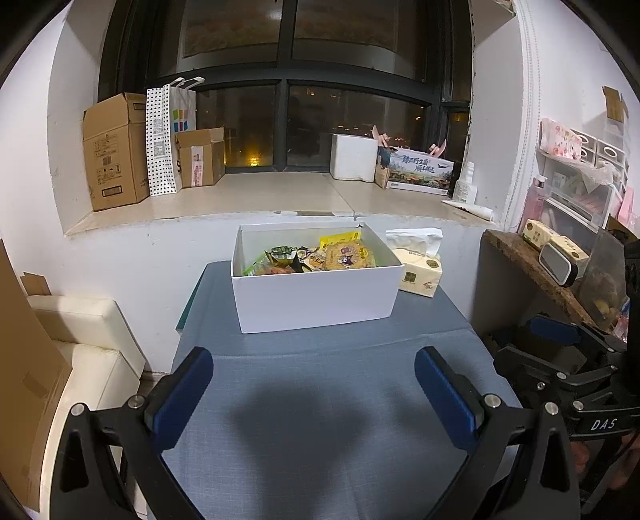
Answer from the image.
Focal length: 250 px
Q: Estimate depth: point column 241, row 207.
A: Approx. 58.8 centimetres.
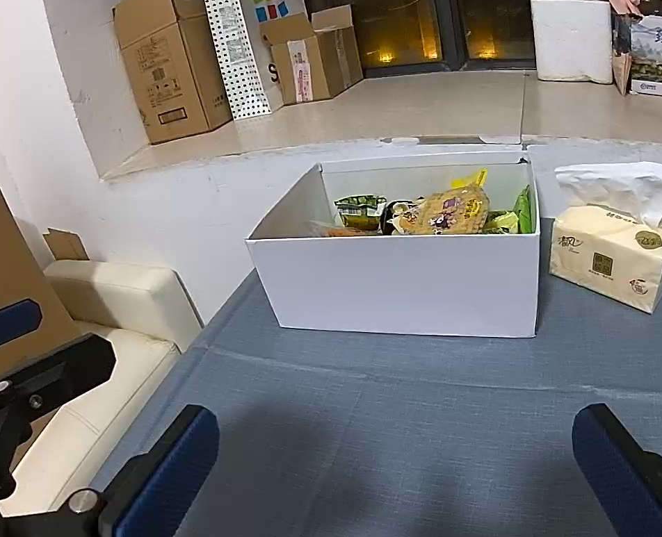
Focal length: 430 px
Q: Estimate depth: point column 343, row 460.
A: Approx. 33.2 centimetres.
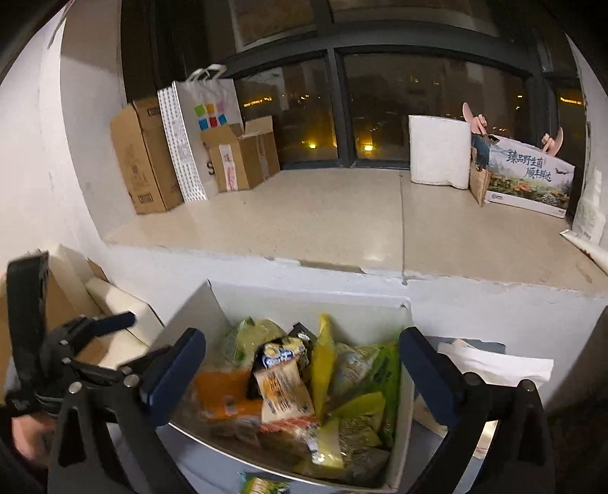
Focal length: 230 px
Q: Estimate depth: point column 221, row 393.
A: Approx. 22.5 centimetres.
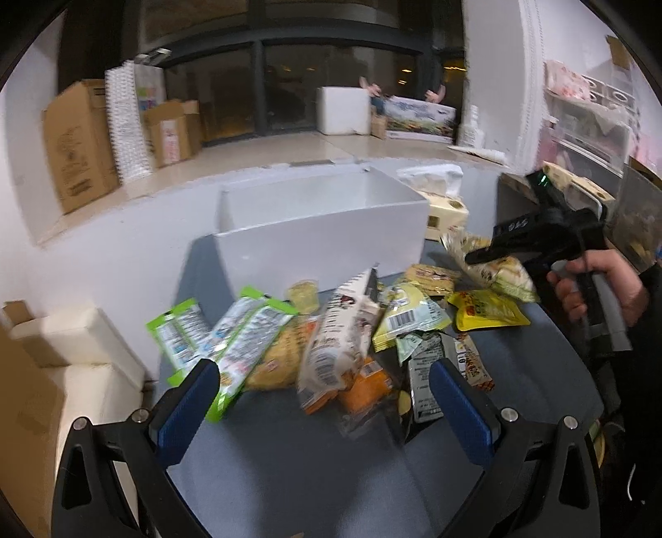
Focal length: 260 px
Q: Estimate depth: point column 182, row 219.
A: Approx. 47.2 centimetres.
